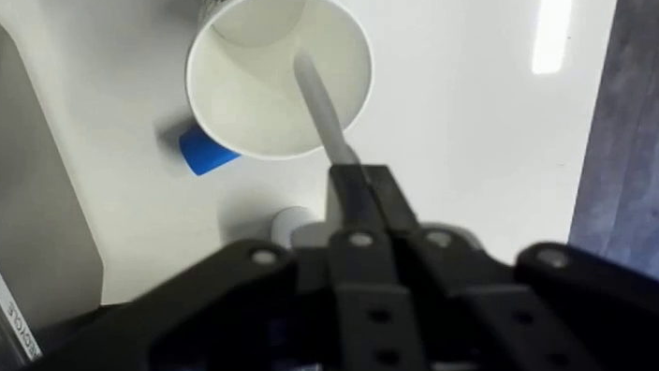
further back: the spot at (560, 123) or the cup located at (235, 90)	The spot at (560, 123)
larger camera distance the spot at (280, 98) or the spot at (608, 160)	The spot at (608, 160)
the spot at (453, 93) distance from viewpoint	477 millimetres
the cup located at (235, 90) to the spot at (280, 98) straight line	26 millimetres
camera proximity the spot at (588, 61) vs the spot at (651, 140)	The spot at (588, 61)
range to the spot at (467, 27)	450 millimetres
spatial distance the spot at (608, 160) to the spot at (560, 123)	1405 millimetres
